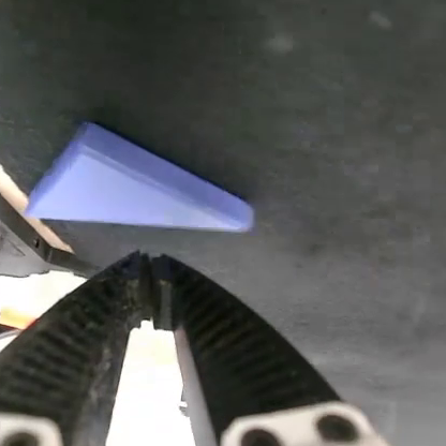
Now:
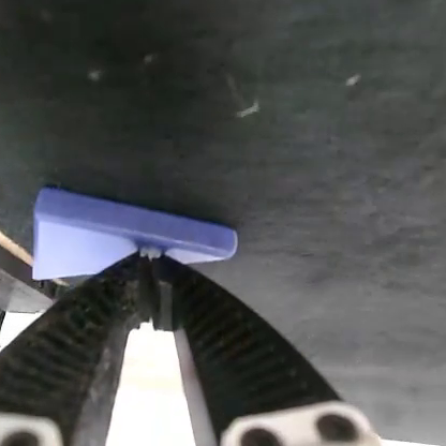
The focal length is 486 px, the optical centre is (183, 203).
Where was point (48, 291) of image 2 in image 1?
[42, 251]
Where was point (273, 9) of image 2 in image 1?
out of view
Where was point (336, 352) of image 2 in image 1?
[317, 338]
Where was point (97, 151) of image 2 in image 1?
[122, 87]
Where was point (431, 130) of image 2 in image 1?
[443, 84]
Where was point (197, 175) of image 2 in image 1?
[215, 121]
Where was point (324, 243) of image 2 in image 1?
[324, 208]
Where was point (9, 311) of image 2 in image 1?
out of view
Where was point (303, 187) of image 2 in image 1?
[314, 141]
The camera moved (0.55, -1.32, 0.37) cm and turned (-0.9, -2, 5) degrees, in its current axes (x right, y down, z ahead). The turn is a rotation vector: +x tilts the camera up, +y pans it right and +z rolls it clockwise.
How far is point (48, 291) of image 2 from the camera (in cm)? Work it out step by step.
In image 1: (42, 251)
Lens distortion: small
With the camera's turn undone = (42, 251) rotated by (0.9, 2, -5) degrees = (65, 254)
Parallax in y = 254 - 291 = -37 px
Pixels from centre = 254 - 203 = 51 px
Depth = (focal length * move down - pixels from centre * move ahead) / parallax = (486 * (-1.32) - 51 * 0.37) / (-37) = (-641.52 - 18.87) / (-37) = -660.39 / (-37) = 17.8 cm
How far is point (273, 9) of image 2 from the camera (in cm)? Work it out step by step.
In image 1: out of view, so can't triangulate
Depth by eye ~ 5.8 cm
